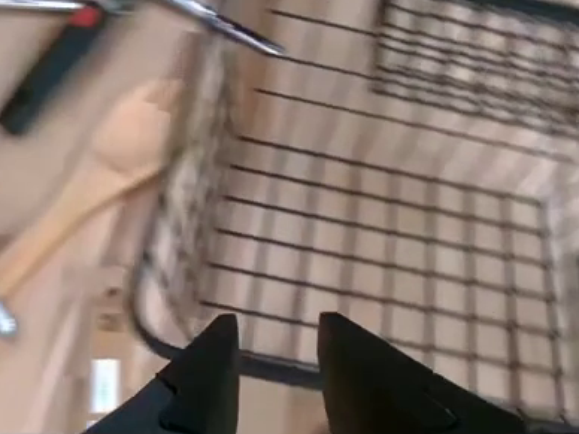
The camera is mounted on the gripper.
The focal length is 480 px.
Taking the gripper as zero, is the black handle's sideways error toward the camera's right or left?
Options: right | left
left
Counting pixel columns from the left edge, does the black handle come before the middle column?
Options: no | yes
yes
